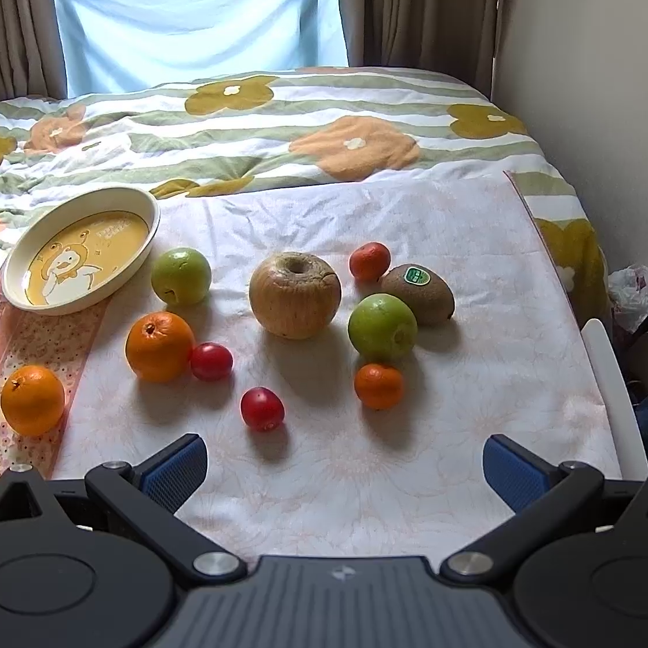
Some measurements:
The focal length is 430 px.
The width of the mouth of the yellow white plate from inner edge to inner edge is 19.1 centimetres.
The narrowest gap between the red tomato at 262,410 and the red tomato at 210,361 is 3.0 centimetres.
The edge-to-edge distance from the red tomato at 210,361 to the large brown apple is 3.4 centimetres.
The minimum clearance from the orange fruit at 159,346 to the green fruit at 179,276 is 3.7 centimetres.
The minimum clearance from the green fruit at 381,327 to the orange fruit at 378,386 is 1.2 centimetres.
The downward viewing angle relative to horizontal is 51°.
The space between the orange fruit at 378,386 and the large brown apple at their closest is 4.4 centimetres.
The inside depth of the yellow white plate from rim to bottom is 2.9 centimetres.
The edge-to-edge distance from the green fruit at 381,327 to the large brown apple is 1.2 centimetres.
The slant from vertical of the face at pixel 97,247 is 90°.
